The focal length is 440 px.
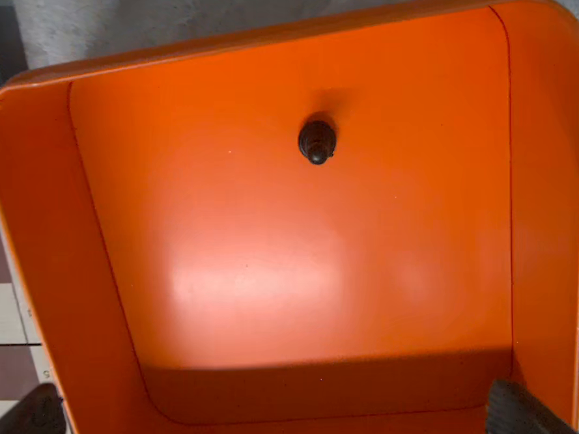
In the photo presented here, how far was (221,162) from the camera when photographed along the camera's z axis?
0.189m

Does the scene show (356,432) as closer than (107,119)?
No

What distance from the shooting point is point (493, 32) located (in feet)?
0.538

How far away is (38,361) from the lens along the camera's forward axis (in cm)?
22.2

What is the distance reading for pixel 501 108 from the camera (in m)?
0.175

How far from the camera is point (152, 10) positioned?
0.169 meters

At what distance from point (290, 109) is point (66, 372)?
0.421ft

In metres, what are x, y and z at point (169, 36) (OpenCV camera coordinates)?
(-0.050, -0.070, 0.173)

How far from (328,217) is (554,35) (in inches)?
4.14

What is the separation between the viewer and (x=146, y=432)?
0.756 feet

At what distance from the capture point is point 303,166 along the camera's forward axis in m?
0.188

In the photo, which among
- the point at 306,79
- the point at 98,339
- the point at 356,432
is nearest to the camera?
the point at 306,79

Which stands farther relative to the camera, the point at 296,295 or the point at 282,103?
the point at 296,295

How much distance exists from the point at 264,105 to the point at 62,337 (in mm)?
115

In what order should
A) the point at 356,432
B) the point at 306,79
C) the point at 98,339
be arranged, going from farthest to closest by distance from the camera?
the point at 356,432, the point at 98,339, the point at 306,79

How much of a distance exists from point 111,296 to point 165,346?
3.8cm

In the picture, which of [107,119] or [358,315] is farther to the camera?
[358,315]

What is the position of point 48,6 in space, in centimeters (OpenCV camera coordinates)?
(-10.0, -8.2, 17.0)

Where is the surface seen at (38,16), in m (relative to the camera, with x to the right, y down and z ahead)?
(-0.105, -0.079, 0.172)

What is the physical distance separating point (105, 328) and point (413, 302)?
14.1 centimetres

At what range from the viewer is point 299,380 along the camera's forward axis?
23.3 centimetres

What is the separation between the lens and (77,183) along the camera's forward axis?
188 mm
